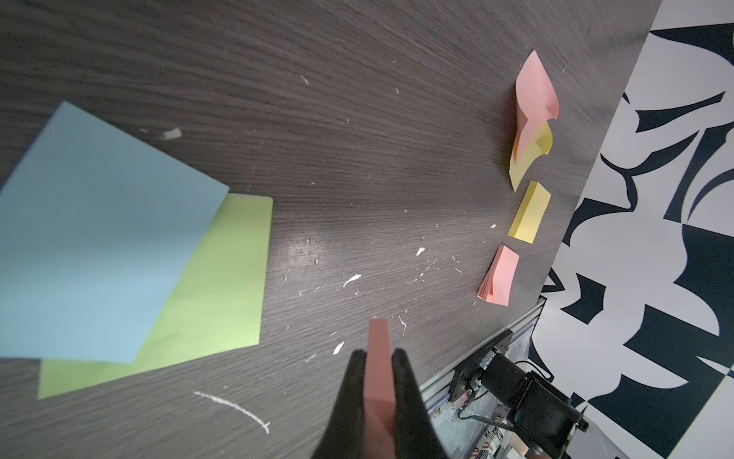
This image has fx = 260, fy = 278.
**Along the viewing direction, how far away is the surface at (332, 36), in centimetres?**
12.3 centimetres.

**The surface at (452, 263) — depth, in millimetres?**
284 millimetres.

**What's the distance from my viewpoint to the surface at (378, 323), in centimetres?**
10.7 centimetres.

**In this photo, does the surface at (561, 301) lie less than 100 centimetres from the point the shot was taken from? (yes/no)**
Yes.

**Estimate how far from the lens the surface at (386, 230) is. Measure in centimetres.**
19.8 centimetres.

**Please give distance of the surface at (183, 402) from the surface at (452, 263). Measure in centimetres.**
24.4 centimetres.

